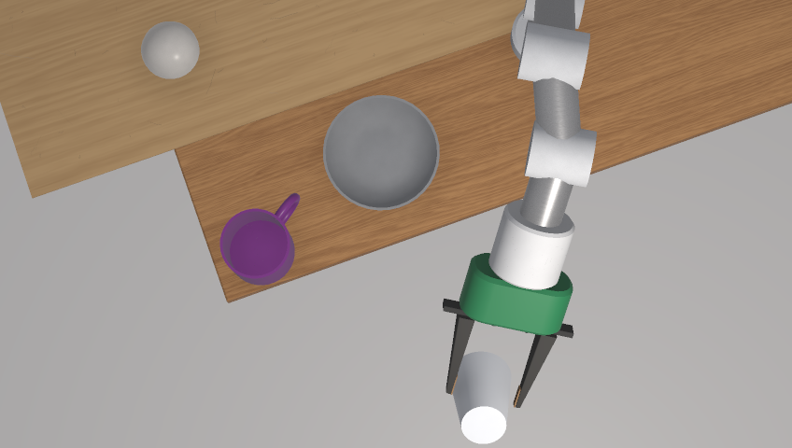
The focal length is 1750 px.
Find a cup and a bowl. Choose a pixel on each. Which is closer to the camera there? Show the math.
Cup: pixel (483, 397), depth ≈ 177.8 cm
Bowl: pixel (381, 152), depth ≈ 204.1 cm
Depths: 177.8 < 204.1
Closer: cup
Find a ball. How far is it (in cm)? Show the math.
Position in the image: (170, 49)
Opposite edges: (141, 50), (198, 50)
Span in pixels = 198 - 141 = 57 px
True span ≈ 6.5 cm
Distance = focal length · true span / span in pixels = 1750 · 6.5 / 57 = 199.6 cm
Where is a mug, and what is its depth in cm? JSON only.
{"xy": [260, 244], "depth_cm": 202.9}
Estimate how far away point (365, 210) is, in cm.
203.7
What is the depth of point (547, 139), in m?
1.66
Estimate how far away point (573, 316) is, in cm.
262.7
